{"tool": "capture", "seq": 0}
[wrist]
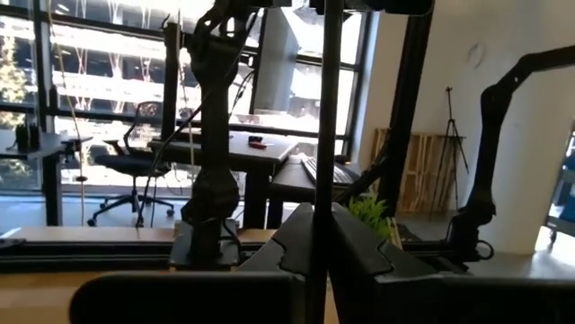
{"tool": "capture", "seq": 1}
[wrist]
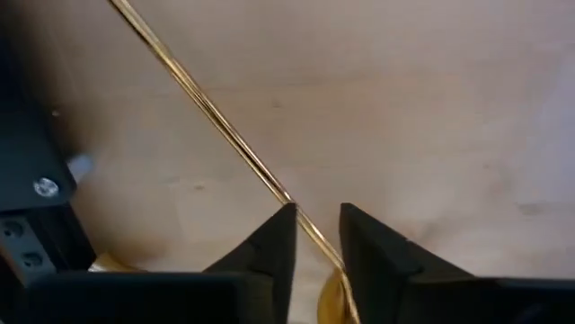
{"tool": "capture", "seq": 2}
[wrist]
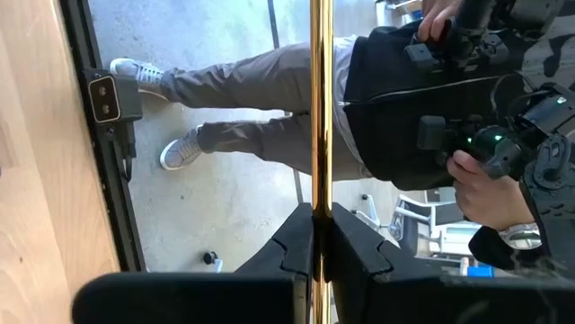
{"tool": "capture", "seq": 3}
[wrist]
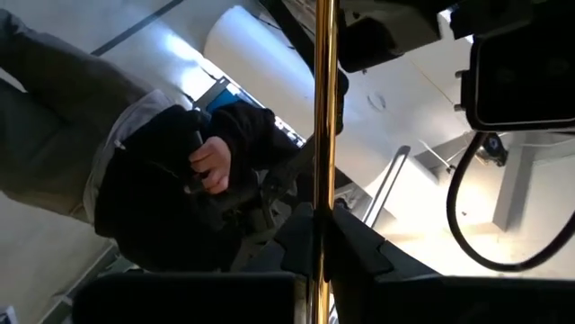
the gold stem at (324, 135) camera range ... 0.3 ft
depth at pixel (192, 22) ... 8.7 ft
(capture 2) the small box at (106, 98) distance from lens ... 1.0 ft
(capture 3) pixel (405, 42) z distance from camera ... 0.5 ft
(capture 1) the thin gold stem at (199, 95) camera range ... 0.5 ft
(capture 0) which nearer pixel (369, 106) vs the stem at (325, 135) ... The stem at (325, 135)
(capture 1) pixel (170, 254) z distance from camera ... 0.6 ft
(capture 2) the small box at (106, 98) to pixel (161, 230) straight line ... 3.5 ft
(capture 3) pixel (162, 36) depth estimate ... 7.9 ft
